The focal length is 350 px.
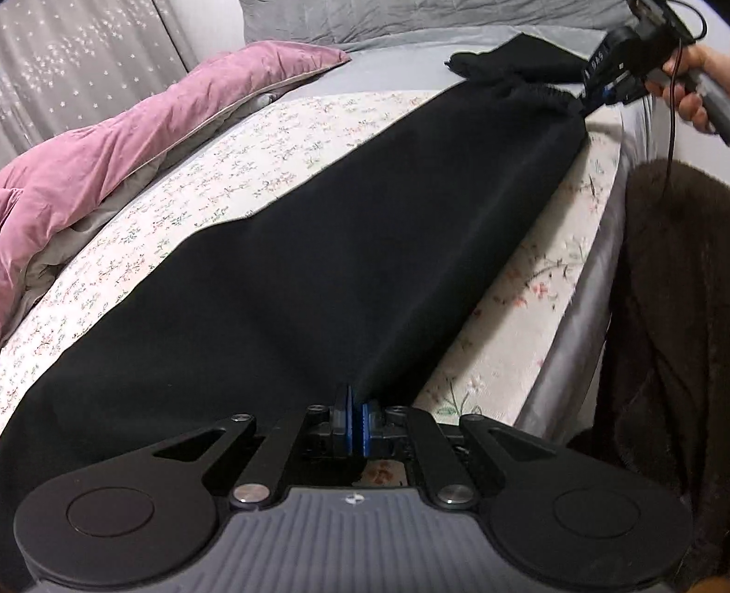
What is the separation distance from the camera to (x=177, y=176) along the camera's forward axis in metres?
0.570

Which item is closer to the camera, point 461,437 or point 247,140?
point 461,437

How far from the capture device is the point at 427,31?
2.857ft

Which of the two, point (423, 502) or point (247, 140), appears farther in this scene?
point (247, 140)

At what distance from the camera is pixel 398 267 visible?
0.193m

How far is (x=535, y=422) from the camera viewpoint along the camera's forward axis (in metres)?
0.138

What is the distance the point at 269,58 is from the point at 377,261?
0.935m

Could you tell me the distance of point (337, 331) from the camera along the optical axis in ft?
0.558

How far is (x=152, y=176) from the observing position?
63.2 centimetres

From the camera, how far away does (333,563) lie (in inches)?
1.57

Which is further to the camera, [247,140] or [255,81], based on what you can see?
[255,81]

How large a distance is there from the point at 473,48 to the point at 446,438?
93.8cm

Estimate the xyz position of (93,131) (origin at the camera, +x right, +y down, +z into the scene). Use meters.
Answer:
(-0.669, -0.424, 0.578)

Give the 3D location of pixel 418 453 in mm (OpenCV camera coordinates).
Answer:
(12, 36, 73)

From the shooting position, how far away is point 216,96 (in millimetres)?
693

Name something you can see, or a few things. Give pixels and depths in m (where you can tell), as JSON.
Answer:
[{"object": "dark brown furry rug", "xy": [671, 320]}, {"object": "pink duvet", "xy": [125, 135], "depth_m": 0.576}, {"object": "floral cloth", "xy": [253, 149], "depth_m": 0.503}]

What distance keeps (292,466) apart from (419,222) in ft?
0.563

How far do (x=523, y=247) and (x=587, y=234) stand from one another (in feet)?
0.165
